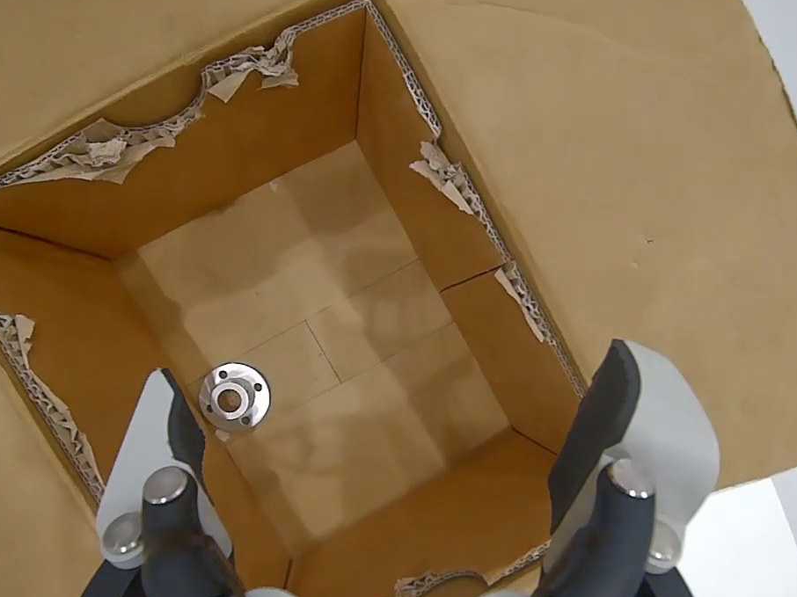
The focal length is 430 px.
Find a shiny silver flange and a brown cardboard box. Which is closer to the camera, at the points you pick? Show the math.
Shiny silver flange: pixel (234, 398), depth: about 35.2 cm
Brown cardboard box: pixel (562, 34), depth: about 18.4 cm
Depths: 18.4 < 35.2
Closer to the camera: brown cardboard box
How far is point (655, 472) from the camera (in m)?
0.08
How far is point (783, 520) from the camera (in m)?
0.43
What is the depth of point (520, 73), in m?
0.19
